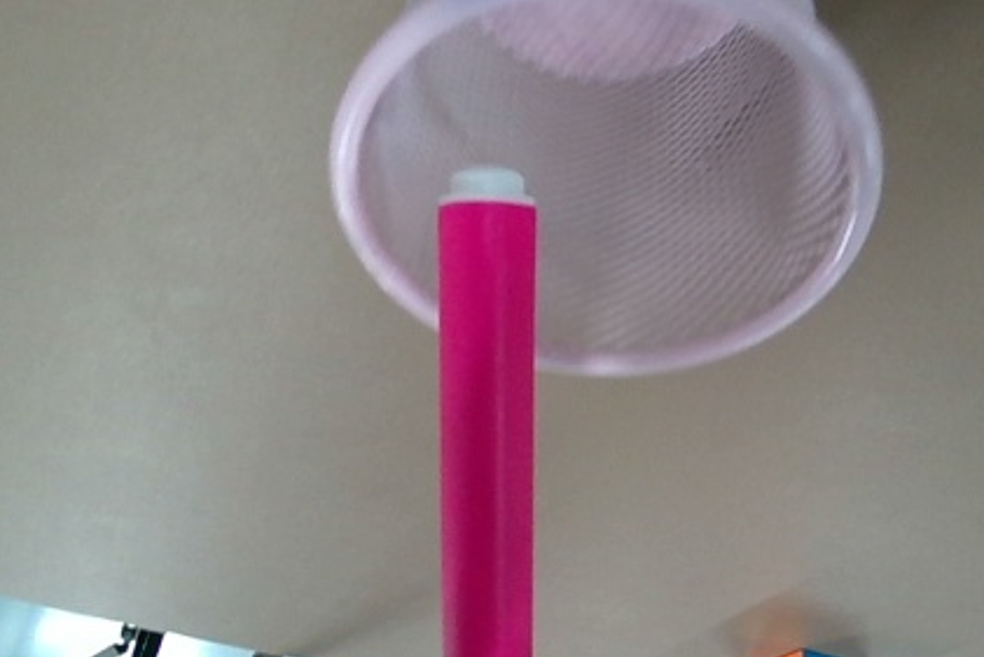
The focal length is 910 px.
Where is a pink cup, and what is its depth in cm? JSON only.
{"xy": [611, 94], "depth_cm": 22.1}
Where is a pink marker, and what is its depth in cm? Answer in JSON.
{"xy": [487, 492], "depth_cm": 13.6}
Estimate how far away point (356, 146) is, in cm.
13.9
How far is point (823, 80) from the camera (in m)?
0.125
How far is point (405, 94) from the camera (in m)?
0.160
